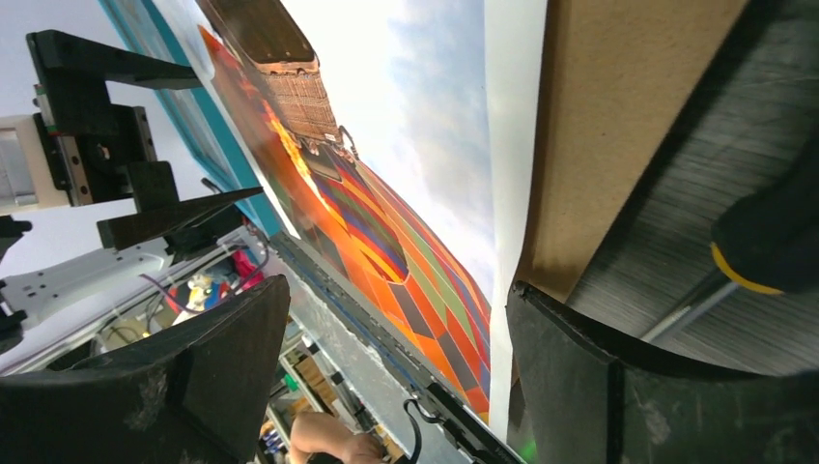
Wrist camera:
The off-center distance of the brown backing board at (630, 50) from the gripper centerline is 4.7 cm to the right.
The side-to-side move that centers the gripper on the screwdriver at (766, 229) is 6.8 cm to the right.
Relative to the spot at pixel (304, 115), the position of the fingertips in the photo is lower.
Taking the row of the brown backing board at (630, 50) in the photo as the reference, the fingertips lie below it.
